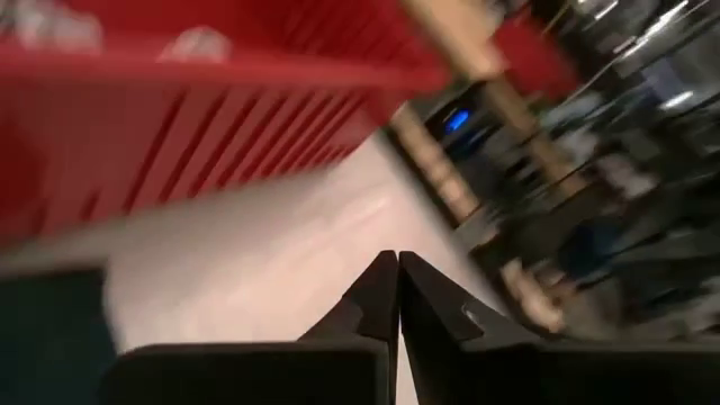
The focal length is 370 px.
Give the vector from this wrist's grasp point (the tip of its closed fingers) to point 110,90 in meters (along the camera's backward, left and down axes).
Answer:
(-0.053, 0.124, -0.072)

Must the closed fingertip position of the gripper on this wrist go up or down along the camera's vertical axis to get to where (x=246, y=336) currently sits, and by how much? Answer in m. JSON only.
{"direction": "down", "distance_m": 0.110}

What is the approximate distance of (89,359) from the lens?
270mm

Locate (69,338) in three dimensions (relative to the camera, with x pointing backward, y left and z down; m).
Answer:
(-0.269, 0.219, 0.098)

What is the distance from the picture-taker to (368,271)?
0.290 feet

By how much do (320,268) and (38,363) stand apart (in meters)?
0.279

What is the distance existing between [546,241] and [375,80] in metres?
0.476

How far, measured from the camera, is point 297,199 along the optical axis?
509 mm

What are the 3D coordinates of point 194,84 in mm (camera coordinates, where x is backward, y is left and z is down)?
(-189, 88, -64)

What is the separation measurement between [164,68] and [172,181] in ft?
0.522

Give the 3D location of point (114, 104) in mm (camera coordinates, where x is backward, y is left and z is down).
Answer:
(-173, 120, -49)

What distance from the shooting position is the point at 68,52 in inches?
5.51

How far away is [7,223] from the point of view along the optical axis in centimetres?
23.2

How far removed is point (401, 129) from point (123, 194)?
627 mm

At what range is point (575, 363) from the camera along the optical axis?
0.035 meters

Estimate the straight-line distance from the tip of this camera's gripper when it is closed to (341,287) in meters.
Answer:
0.377

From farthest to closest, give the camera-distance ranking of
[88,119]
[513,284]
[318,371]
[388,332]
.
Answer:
[513,284] > [88,119] > [388,332] > [318,371]

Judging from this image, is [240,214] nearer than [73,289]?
No

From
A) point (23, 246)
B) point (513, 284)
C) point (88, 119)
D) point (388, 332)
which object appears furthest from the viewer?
point (513, 284)

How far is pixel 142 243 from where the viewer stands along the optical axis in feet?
1.128

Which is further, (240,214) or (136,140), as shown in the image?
(240,214)

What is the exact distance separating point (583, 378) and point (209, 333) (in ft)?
1.186

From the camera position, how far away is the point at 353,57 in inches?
22.91

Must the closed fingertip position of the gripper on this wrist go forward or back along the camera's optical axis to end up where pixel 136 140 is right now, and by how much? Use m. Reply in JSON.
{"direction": "forward", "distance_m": 0.106}

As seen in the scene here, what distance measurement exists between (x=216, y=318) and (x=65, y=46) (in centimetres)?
27.2

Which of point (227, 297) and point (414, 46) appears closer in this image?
point (227, 297)

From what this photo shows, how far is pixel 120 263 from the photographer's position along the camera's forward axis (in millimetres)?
324
